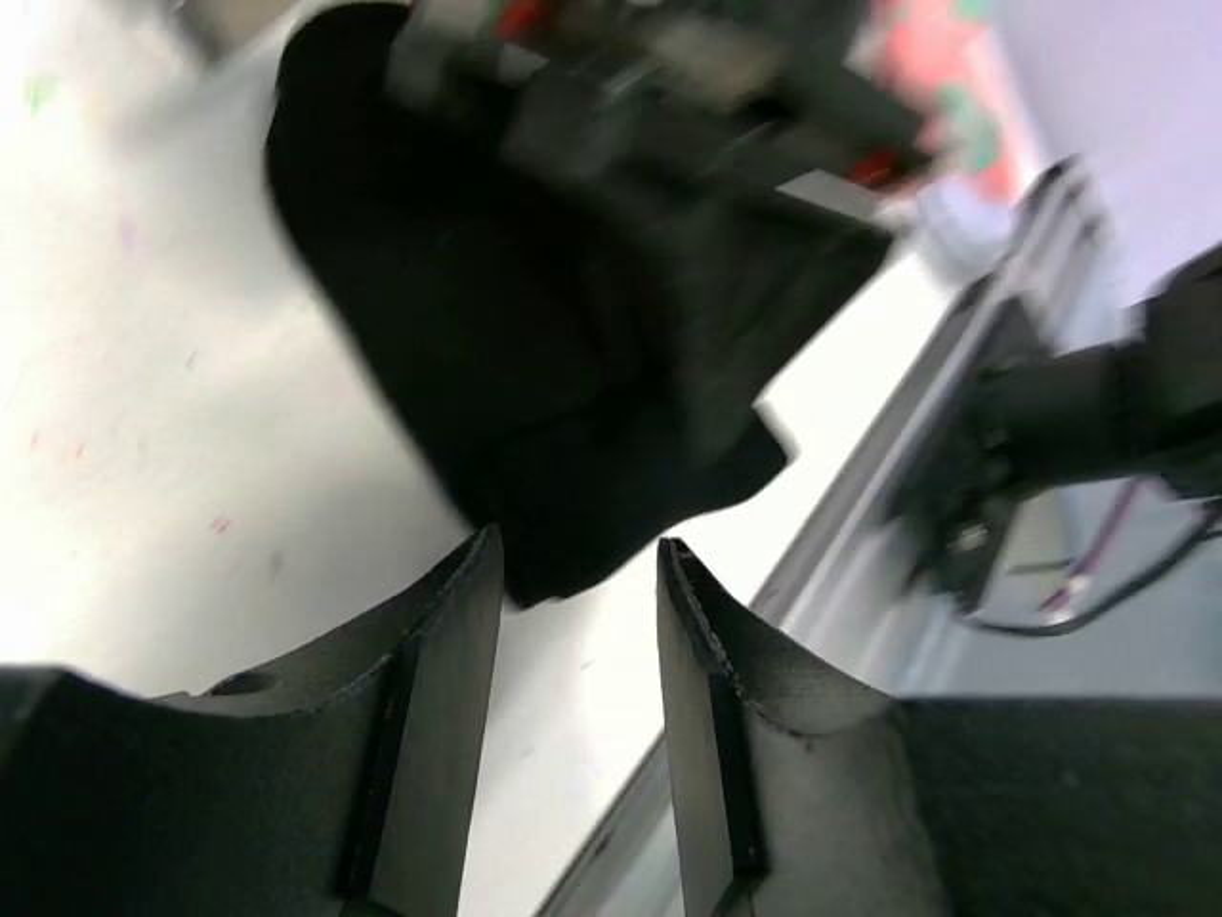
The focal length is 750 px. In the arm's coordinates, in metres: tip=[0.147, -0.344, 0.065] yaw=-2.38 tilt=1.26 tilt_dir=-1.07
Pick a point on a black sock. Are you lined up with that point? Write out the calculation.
Black sock: pixel (554, 363)
Where the gripper would land if lowered straight down: (452, 578)
Offset right in the image ≈ 0.021 m
Offset up in the image ≈ 0.061 m
Image right, in the arm's axes = (cos(yaw), sin(yaw)) = (cos(-2.38), sin(-2.38)) = (-0.724, -0.690)
Image up, in the arm's axes = (-sin(yaw), cos(yaw)) = (0.690, -0.724)
Move = offset right × image right + offset up × image up = 0.021 × (-0.724, -0.690) + 0.061 × (0.690, -0.724) = (0.027, -0.059) m
New position = tip + move = (0.147, -0.344) + (0.027, -0.059) = (0.174, -0.403) m
Length of the move = √(0.027² + (-0.059)²) = 0.065 m
Lined up (within 0.02 m)? 0.065 ≥ 0.02, so no
